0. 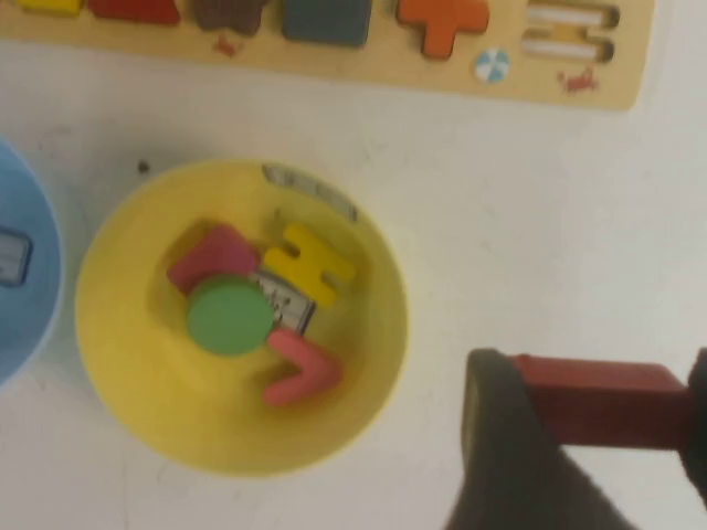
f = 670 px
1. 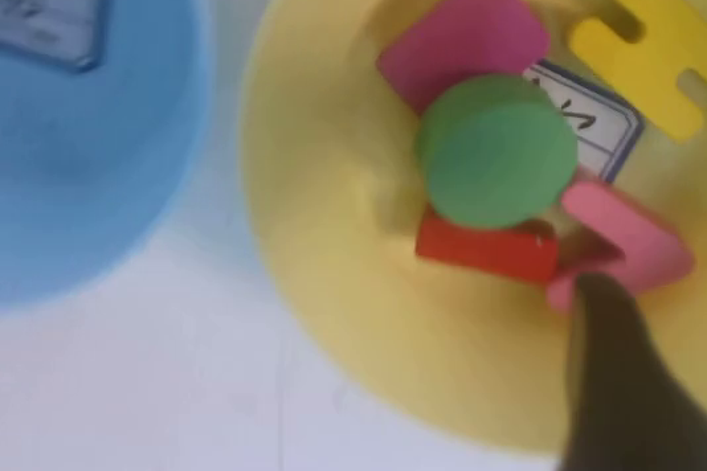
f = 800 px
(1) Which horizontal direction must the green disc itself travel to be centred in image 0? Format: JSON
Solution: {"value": "right"}
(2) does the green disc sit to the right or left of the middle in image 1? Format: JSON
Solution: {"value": "right"}
